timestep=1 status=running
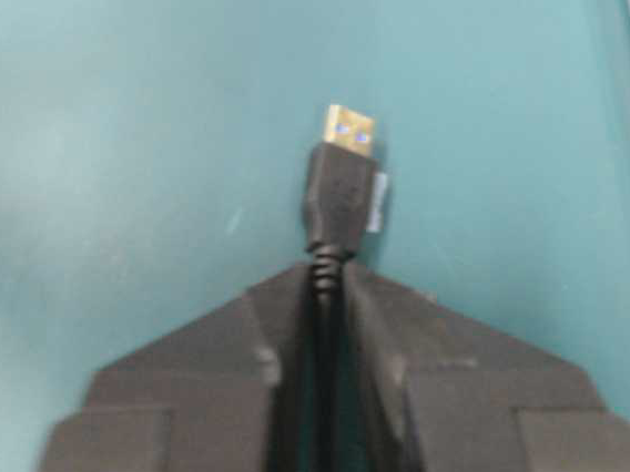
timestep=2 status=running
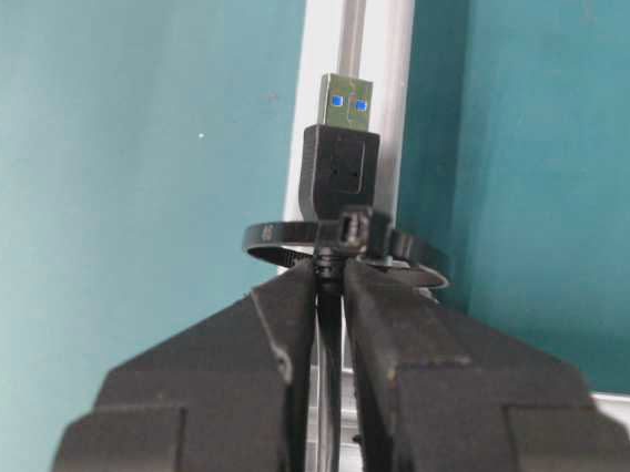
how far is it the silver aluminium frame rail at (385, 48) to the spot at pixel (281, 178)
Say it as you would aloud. Five centimetres
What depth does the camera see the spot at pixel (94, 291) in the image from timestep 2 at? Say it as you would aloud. Twenty-one centimetres
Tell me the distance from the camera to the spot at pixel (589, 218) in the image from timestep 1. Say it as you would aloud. Eighteen centimetres
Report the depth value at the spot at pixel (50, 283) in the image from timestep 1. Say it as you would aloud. Sixteen centimetres
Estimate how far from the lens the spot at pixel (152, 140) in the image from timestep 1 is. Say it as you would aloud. Eighteen centimetres
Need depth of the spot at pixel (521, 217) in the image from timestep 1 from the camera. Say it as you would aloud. Eighteen centimetres
